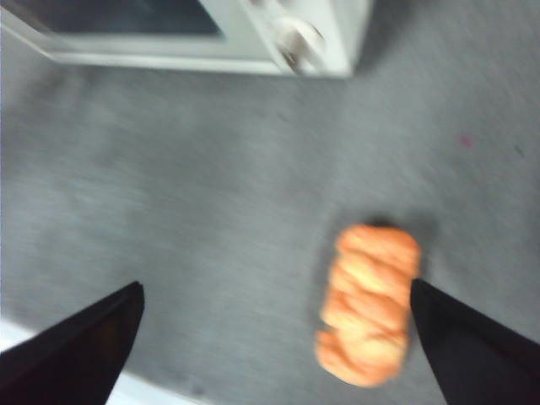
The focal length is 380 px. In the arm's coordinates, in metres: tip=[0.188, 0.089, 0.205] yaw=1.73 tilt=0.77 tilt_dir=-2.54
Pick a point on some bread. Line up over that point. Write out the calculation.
Bread: at (369, 303)
Going straight down, the gripper lands at: (359, 309)
Error right in the image: about 0.008 m
Error up in the image: about 0.003 m
Image right, in the arm's axes = (cos(yaw), sin(yaw)) = (cos(1.73), sin(1.73)) = (-0.159, 0.987)
Image up, in the arm's axes = (-sin(yaw), cos(yaw)) = (-0.987, -0.159)
Move = error right * image right + error up * image up = 0.008 * (-0.159, 0.987) + 0.003 * (-0.987, -0.159) = (-0.004, 0.007) m
Target = tip + move = (0.188, 0.089) + (-0.004, 0.007) = (0.184, 0.096) m
Distance to move = sqrt((-0.004)^2 + 0.007^2) = 0.008 m
Lined up before the move (within 0.02 m)? 0.008 < 0.02, so yes
